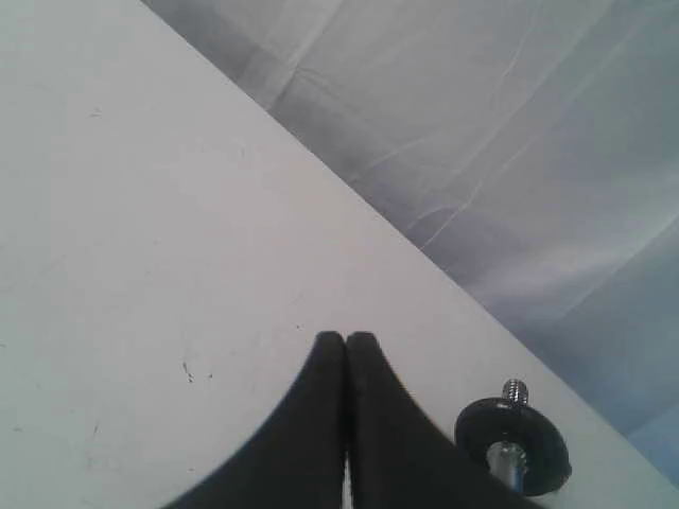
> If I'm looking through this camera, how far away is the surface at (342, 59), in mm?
709 mm
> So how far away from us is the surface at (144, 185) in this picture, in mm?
430 mm
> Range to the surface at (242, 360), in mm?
361 mm
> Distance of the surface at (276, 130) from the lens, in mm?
749 mm
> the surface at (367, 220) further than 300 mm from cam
yes
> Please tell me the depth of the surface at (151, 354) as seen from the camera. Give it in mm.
312 mm
